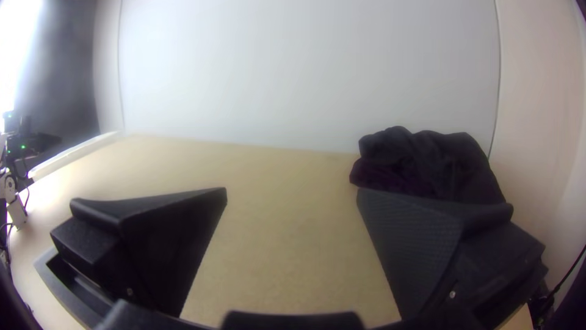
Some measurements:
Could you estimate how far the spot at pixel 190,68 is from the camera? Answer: 29.5in
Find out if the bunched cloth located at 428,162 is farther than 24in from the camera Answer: no
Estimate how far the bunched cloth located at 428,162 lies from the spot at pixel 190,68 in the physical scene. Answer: 33.6in
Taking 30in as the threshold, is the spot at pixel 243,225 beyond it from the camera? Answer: no
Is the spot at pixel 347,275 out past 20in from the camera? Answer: no
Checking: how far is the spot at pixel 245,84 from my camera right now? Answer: 27.8in
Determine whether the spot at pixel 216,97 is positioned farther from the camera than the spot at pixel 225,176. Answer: yes
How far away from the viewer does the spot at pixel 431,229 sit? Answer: 2.0in
